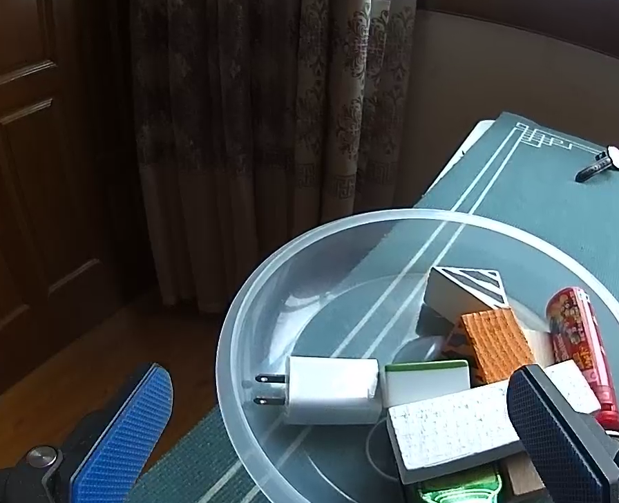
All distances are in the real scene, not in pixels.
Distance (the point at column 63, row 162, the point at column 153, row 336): 53.1 cm
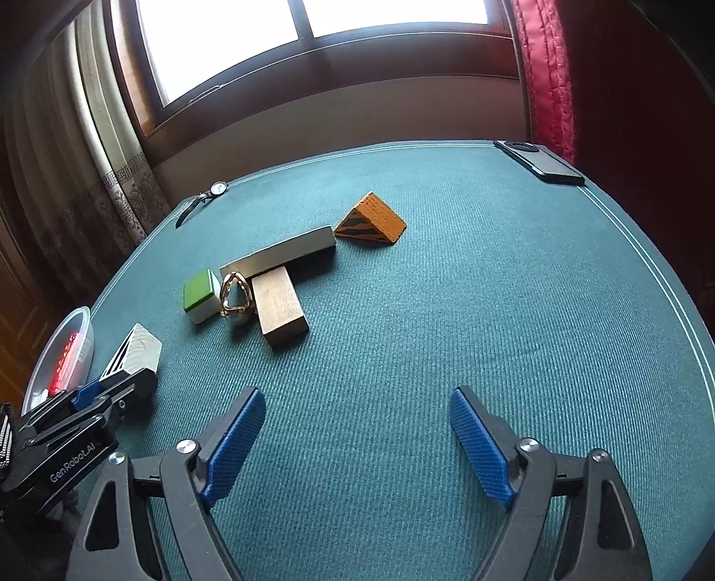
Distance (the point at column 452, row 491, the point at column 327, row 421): 6.8 cm
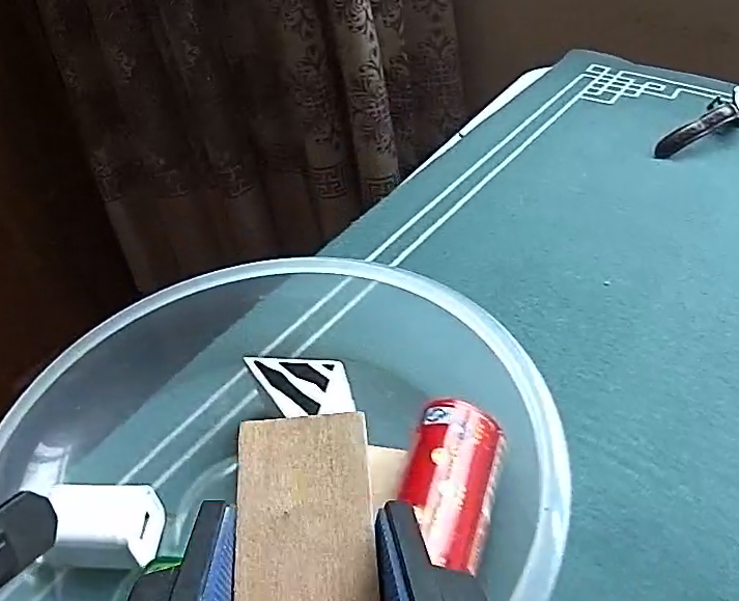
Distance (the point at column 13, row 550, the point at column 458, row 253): 25.0 cm
